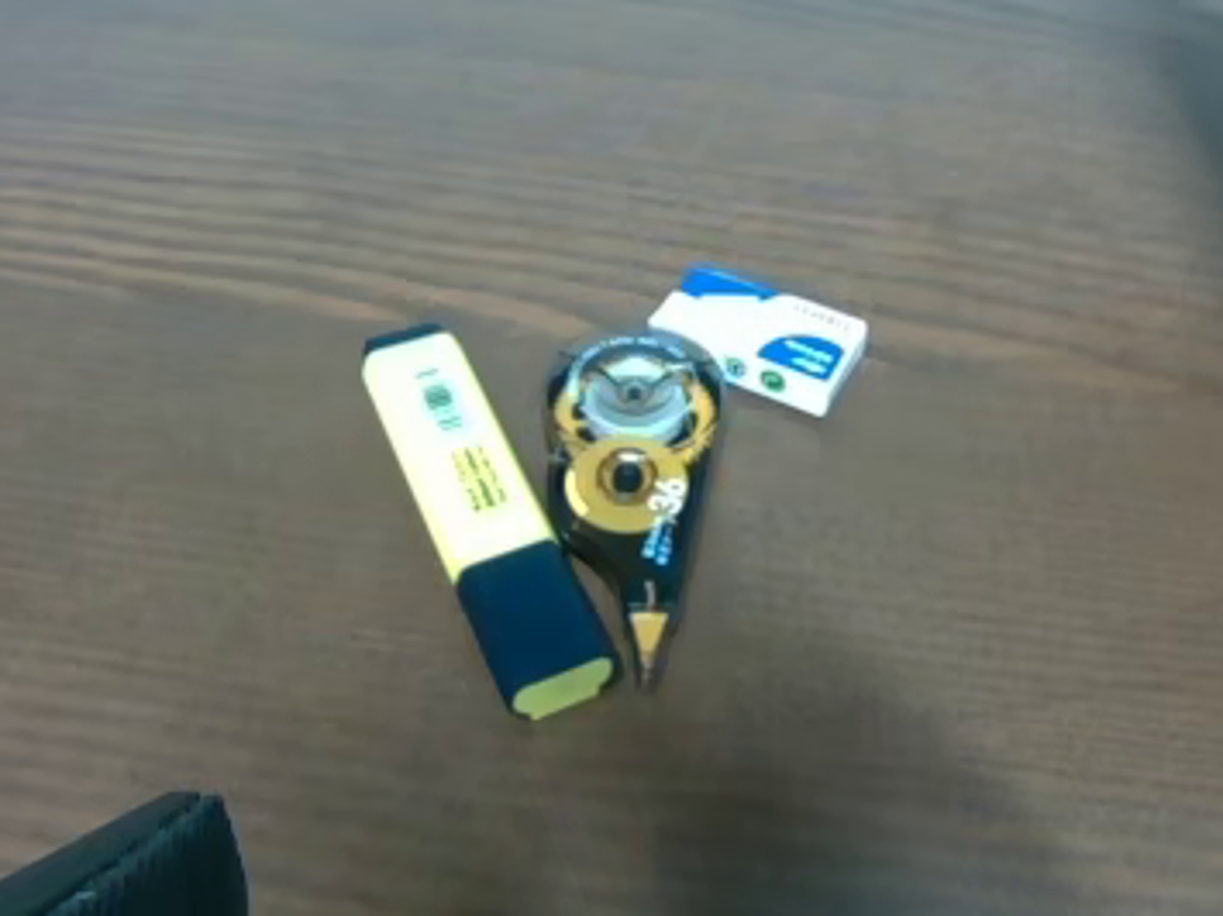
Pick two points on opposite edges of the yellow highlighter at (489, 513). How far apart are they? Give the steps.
True size: about 2.4 cm
Endpoints: (436, 541), (531, 493)
Apparent size = sqrt((531 - 436)^2 + (541 - 493)^2) = 106 px
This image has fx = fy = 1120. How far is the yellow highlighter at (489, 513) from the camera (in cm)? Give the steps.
Distance from the camera = focal length * true size / apparent size = 1120 * 2.4 / 106 = 25.4 cm
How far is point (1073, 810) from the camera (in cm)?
23.4
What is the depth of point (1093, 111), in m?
0.418
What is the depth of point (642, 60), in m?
0.418
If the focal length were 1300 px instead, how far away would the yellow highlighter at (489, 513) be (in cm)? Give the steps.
Distance from the camera = focal length * true size / apparent size = 1300 * 2.4 / 106 = 29.4 cm
